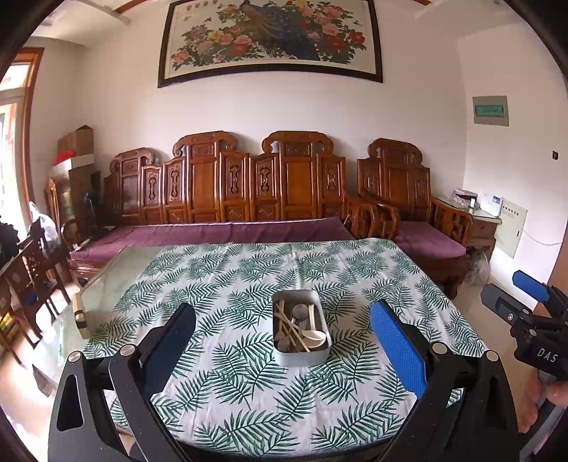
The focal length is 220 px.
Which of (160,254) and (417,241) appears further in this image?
(417,241)

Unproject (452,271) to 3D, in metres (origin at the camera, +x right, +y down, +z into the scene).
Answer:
(1.118, 0.196, 1.117)

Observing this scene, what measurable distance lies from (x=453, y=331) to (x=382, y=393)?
0.303 metres

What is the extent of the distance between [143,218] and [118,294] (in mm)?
1167

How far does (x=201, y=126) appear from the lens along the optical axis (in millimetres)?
1407

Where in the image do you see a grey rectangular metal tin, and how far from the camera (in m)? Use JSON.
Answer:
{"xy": [301, 356], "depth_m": 0.391}

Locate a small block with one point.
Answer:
(81, 316)

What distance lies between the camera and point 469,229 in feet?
3.530

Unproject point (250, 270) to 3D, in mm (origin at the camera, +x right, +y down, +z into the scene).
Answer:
(-116, 101, 757)

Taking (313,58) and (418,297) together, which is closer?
(418,297)

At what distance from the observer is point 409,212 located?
156.1 centimetres

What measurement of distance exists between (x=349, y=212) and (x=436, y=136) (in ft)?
3.863

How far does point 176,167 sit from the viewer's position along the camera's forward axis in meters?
1.469

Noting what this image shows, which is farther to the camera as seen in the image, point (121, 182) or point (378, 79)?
point (121, 182)

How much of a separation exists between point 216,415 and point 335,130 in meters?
1.711

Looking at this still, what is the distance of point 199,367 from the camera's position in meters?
0.394

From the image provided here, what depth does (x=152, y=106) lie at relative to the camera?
129.6cm

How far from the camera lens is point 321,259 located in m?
0.825

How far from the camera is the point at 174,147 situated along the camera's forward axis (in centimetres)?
142.0
